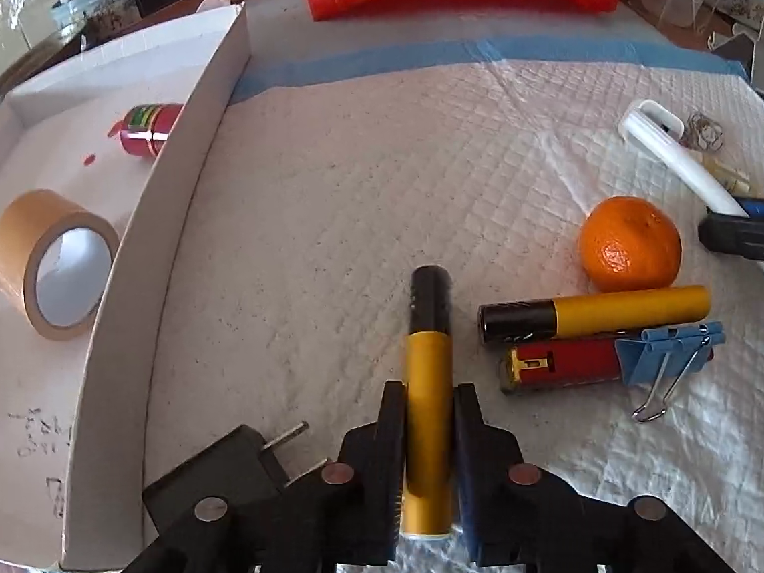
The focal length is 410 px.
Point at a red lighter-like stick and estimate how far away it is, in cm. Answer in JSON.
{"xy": [565, 367], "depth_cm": 11.7}
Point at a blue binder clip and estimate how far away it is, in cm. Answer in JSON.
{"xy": [672, 350], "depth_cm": 10.7}
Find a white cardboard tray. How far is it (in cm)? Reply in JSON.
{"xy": [164, 184], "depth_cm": 13.0}
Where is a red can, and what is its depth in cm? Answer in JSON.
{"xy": [150, 131], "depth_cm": 15.1}
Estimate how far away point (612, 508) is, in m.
0.07
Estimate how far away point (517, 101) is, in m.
0.20
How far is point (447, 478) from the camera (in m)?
0.10
